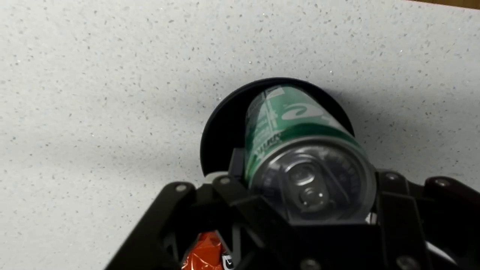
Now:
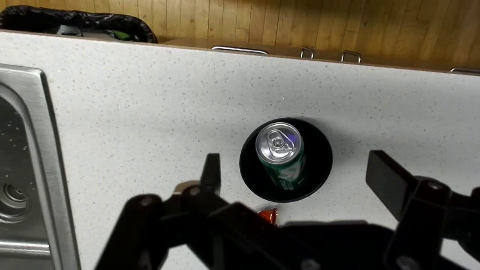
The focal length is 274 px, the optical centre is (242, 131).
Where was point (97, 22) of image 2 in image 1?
out of view
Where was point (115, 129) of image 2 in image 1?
[15, 96]
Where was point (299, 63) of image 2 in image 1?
out of view
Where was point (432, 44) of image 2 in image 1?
hidden
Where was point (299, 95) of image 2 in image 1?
[303, 48]
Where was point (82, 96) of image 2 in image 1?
out of view
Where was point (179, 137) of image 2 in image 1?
[116, 111]
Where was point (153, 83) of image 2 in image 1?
[70, 21]
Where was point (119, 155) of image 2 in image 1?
[25, 137]
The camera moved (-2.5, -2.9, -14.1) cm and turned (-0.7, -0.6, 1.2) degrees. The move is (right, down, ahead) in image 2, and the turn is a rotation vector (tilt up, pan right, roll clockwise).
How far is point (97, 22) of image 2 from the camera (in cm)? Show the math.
Same point in image 1: out of view, so can't triangulate
Depth by eye ≈ 69.5 cm
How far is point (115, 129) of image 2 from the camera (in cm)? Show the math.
Same point in image 1: (15, 96)
Lens distortion: small
With the camera's turn undone = (15, 96) rotated by (0.7, 0.6, -1.2) degrees = (19, 98)
Shift in x = 19 - 115 = -96 px
Pixels from centre = 19 - 242 = -223 px
Depth = (focal length · move right - pixels from centre · move ahead) / shift = (274 · (-2.5) - (-223) · (-14.1)) / (-96) = (-685 - 3144.3) / (-96) = -3829.3 / (-96) = 39.9 cm
